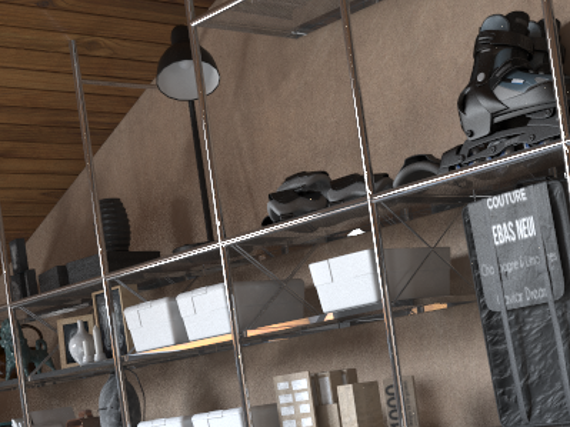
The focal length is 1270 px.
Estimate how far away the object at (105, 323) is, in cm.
389.4
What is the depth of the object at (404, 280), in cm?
313.2
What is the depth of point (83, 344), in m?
3.98
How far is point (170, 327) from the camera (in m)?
3.63
